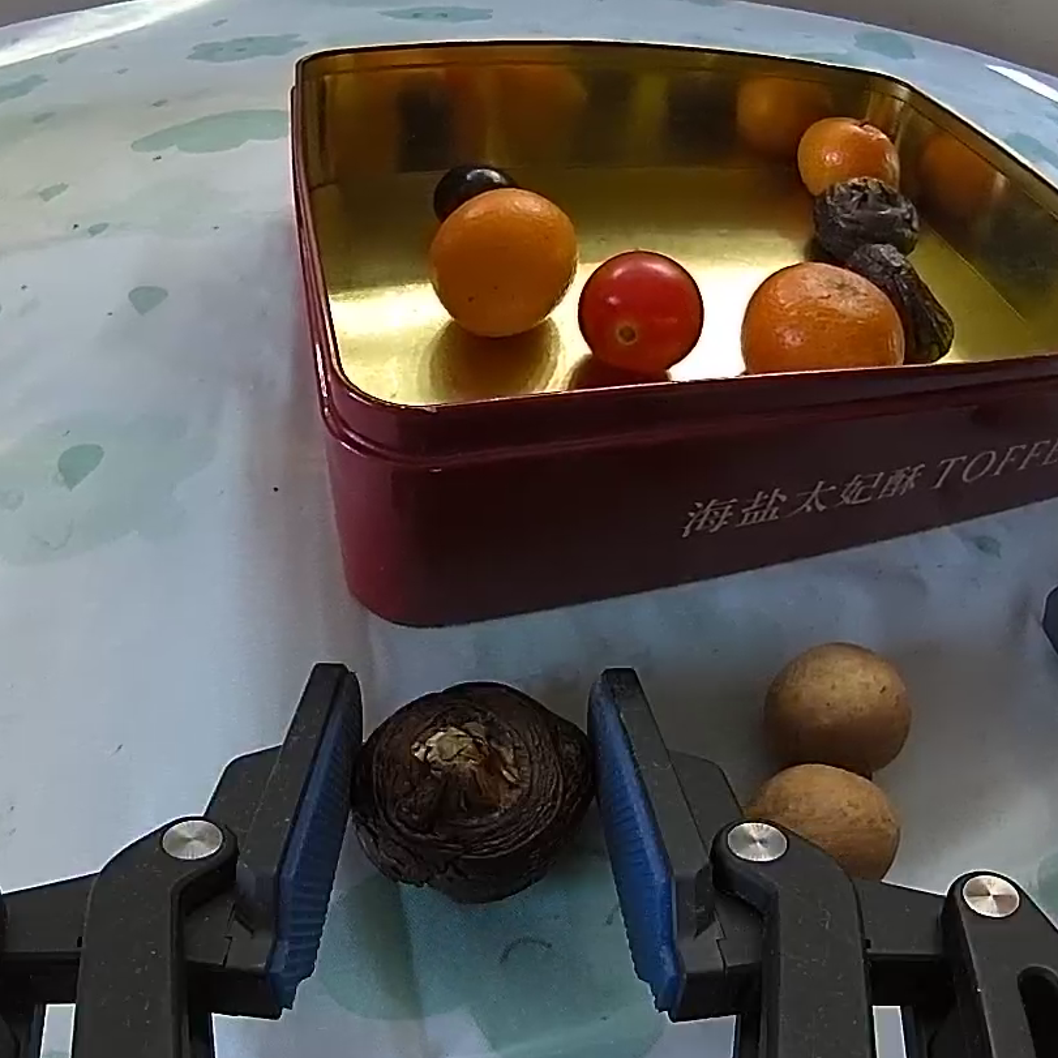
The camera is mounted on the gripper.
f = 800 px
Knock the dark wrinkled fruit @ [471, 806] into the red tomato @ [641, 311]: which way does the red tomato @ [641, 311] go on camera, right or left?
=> right
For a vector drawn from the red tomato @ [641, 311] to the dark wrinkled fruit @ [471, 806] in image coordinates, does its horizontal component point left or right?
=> left
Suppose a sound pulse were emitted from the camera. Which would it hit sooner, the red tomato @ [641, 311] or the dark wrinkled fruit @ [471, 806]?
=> the dark wrinkled fruit
